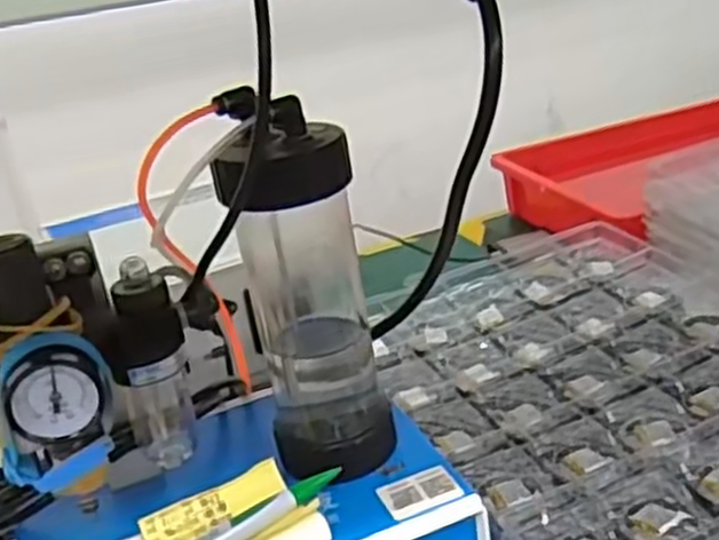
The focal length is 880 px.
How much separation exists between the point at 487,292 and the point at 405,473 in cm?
30.6

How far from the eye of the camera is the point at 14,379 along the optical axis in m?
0.391

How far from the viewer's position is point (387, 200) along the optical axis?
7.539 ft

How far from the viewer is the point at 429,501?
457mm

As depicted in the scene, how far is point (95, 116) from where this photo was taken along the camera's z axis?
0.761 meters

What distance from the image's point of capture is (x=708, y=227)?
77.0 centimetres

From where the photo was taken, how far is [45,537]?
0.485 m

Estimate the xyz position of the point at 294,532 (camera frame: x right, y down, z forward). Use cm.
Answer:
(-3.2, 12.9, 42.9)

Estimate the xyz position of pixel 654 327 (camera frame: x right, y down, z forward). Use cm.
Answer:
(23.0, 4.5, 67.1)

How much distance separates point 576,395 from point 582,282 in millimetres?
154

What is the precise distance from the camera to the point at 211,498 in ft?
1.500

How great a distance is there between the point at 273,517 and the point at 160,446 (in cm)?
7.8

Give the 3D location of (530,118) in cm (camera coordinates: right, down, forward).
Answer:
(45.5, -40.2, 231.7)

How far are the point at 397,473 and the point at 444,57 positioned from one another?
168.0 cm

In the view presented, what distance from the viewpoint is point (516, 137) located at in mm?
2321

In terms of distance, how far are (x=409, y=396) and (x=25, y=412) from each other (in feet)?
1.055

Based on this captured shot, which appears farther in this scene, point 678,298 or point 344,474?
point 678,298

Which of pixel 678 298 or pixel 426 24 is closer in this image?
pixel 678 298

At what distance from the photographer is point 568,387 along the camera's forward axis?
0.626 metres

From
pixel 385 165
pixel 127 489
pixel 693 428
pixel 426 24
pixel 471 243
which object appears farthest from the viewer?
pixel 385 165

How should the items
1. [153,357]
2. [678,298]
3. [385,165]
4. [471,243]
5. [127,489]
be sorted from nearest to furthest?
[153,357] < [127,489] < [678,298] < [471,243] < [385,165]

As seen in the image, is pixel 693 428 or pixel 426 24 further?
pixel 426 24

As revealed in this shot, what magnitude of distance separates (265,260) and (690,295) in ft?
1.328
